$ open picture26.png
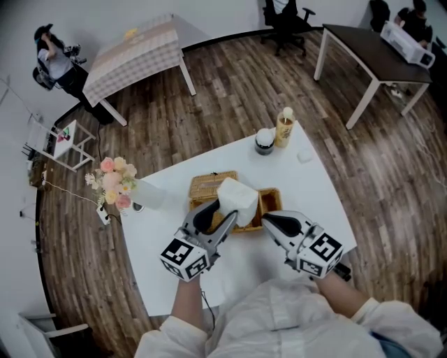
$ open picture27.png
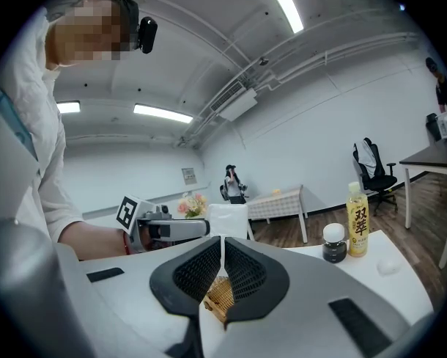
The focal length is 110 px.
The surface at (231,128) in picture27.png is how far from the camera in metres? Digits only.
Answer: 3.10
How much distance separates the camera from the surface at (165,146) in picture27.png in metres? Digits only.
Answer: 3.19
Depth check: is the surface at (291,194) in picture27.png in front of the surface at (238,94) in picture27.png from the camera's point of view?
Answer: Yes
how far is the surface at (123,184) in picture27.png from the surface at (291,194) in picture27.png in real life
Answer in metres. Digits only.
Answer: 3.44
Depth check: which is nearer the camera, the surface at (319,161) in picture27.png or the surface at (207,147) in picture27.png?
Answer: surface at (319,161) in picture27.png
